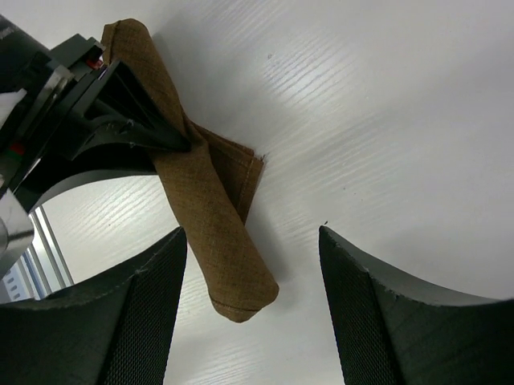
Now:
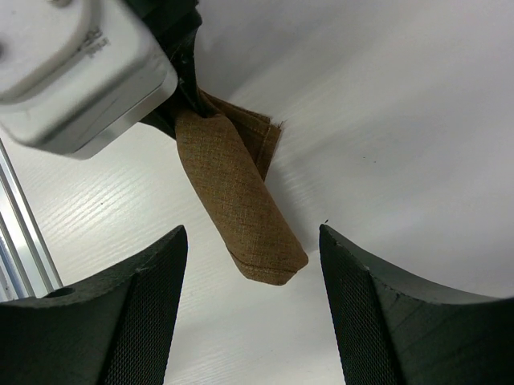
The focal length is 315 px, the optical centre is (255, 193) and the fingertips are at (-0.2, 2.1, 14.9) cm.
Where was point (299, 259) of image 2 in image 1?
[262, 297]
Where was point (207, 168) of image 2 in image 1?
[181, 206]
